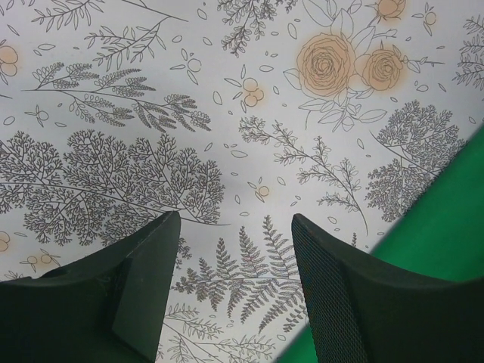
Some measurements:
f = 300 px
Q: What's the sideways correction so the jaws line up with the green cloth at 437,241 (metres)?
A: right: 0.160 metres
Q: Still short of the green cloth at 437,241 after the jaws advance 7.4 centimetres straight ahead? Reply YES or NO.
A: NO
